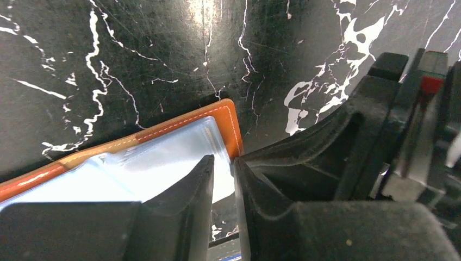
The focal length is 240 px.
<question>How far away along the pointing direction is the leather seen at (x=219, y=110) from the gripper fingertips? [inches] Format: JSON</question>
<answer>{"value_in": 0.6}</answer>
